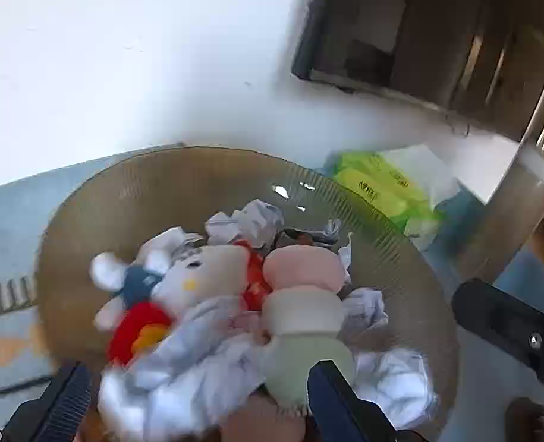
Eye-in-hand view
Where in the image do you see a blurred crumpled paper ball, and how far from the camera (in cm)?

(176, 390), 12.4 cm

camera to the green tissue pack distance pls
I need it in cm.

approx. 41.7 cm

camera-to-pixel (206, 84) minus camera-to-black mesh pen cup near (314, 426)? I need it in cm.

not in the image

